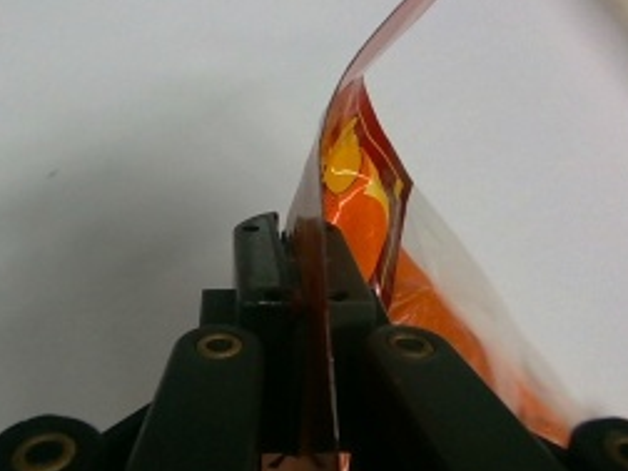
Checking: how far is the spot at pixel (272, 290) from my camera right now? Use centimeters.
9 centimeters.
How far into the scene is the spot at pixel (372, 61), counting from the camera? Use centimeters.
25 centimeters.
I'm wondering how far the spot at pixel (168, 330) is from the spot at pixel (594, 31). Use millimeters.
279 millimeters.
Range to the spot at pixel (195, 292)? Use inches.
7 inches.
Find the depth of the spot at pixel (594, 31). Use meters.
0.32 meters.
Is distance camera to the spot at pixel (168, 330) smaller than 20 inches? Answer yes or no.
Yes.
